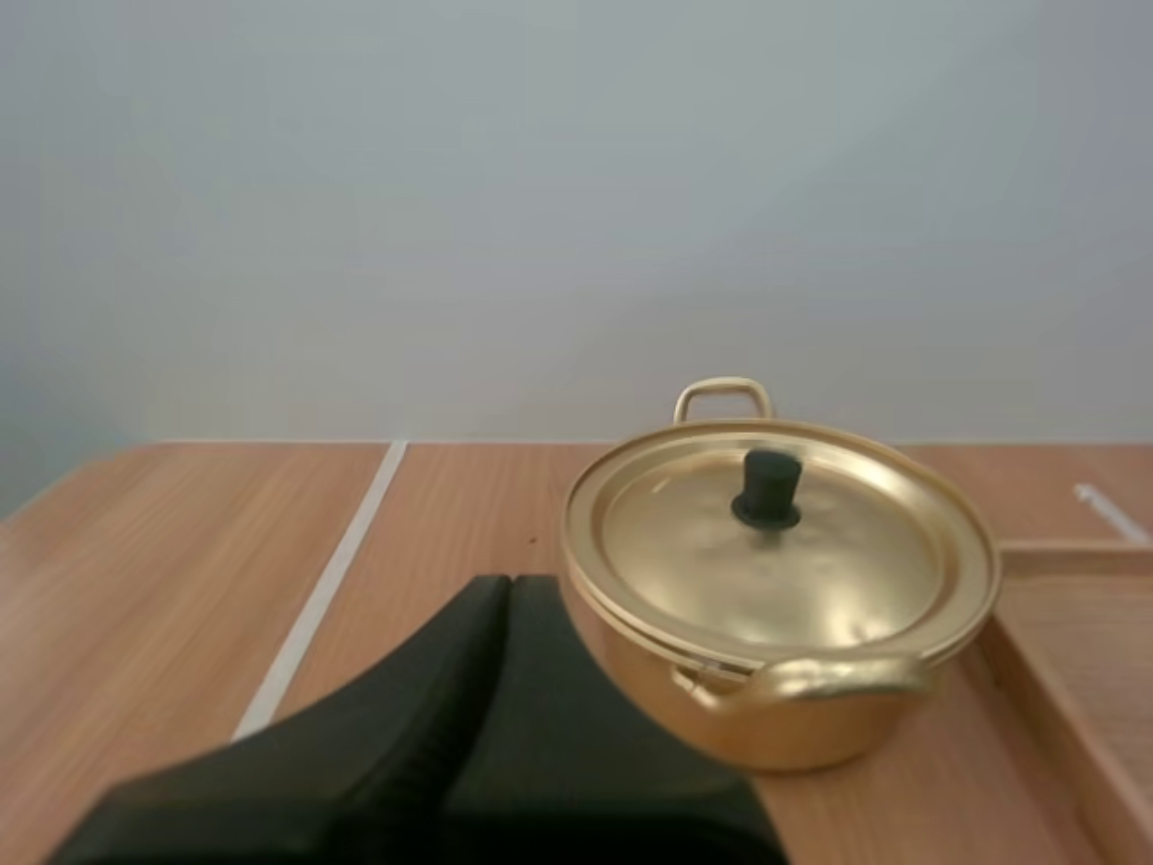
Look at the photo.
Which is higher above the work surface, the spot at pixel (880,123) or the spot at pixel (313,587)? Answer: The spot at pixel (880,123)
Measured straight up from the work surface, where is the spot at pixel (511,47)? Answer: 251 mm
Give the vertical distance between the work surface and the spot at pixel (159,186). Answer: 179 mm
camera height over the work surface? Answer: 237 mm
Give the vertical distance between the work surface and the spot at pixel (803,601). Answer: 72 mm
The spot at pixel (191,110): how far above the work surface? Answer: 222 mm
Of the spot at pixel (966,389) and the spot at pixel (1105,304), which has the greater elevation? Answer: The spot at pixel (1105,304)
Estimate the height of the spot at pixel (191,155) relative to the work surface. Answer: 197 mm
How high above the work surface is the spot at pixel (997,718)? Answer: 0 mm
